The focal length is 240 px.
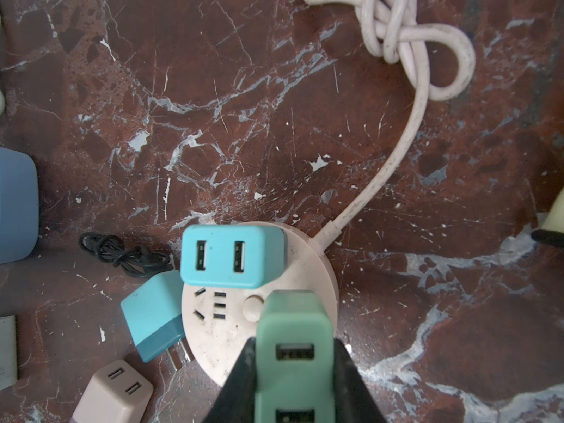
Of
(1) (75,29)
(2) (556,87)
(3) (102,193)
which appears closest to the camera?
(2) (556,87)

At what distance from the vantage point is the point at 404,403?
5.83 inches

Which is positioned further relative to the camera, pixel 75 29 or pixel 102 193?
pixel 75 29

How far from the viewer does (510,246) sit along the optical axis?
139mm

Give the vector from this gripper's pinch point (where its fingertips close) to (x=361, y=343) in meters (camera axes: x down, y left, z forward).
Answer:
(0.031, -0.049, 0.062)

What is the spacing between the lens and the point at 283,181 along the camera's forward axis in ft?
0.58

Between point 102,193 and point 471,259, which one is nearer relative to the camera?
point 471,259

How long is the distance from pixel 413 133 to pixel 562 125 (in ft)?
0.29

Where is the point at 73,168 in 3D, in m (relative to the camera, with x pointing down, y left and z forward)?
(-0.037, 0.193, 0.229)

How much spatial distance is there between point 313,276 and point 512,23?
196 millimetres

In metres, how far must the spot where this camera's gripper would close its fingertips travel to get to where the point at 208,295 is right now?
0.08

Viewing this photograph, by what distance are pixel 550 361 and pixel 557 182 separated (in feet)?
0.32

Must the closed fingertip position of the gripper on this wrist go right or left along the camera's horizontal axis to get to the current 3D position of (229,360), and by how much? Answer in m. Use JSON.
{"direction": "left", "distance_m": 0.037}

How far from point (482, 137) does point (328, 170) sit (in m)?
0.10

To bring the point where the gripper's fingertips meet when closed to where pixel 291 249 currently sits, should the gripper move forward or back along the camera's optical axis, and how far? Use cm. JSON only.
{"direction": "forward", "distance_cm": 4.8}

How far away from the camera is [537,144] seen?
139mm

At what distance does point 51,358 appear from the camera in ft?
0.73

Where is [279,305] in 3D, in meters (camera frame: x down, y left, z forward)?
(0.032, 0.001, 0.088)

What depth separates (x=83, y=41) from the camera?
0.24 meters

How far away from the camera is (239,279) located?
10.2 centimetres

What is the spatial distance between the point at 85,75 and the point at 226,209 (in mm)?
189

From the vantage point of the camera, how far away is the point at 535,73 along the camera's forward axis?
0.14 metres

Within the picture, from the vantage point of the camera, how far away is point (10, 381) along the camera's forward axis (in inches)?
8.77

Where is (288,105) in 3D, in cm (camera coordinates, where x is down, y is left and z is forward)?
(-7.5, -0.5, 18.0)

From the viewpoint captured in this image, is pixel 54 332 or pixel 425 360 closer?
pixel 425 360

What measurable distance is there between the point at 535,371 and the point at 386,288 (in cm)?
9.1

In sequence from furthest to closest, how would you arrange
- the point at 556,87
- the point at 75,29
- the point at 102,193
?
the point at 75,29, the point at 102,193, the point at 556,87
